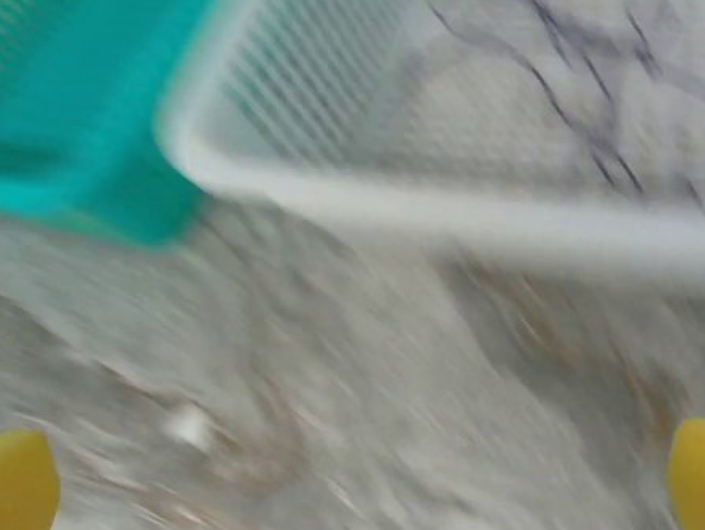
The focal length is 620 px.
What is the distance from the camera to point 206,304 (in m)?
0.32

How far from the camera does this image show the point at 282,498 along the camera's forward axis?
0.863 ft

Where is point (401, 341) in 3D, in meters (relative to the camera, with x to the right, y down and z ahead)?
(0.022, 0.034, 0.283)

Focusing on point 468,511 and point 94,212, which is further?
point 94,212

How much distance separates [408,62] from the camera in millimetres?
355

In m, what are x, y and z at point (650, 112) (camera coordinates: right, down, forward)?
(0.147, -0.076, 0.300)

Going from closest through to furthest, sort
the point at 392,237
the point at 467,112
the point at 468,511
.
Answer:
the point at 468,511
the point at 392,237
the point at 467,112

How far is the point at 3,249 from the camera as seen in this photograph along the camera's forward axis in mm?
374

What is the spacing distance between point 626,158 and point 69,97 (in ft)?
1.18

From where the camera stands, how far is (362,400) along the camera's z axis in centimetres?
27.5

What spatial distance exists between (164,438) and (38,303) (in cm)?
12.0

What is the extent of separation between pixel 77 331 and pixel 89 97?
0.18 metres

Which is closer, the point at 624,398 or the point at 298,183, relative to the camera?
the point at 298,183

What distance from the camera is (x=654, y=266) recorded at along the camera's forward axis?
23.8 centimetres

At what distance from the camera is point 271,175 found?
20.9 centimetres

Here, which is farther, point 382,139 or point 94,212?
point 382,139

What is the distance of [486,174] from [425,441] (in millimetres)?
132

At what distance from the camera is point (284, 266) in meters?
0.32

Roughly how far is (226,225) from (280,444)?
0.412 ft

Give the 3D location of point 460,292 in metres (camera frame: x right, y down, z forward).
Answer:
(0.050, 0.012, 0.288)

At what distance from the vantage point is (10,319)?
346 millimetres

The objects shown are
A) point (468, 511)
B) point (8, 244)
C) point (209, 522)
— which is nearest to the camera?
point (468, 511)

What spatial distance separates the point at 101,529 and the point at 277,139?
18.6 centimetres
